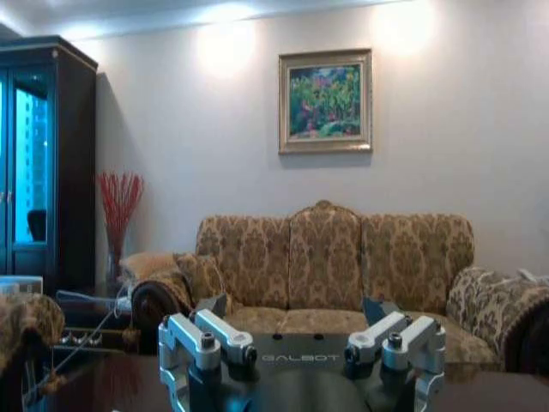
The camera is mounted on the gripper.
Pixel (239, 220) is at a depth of 7.1 feet.
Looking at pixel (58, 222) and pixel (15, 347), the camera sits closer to pixel (15, 347).
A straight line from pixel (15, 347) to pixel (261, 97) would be 6.5 feet long.
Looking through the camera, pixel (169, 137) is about 8.4 feet away.
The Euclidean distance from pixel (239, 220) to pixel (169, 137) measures 3.2 feet.
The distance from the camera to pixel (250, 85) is 8.0 feet.
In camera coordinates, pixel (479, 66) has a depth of 7.1 feet.
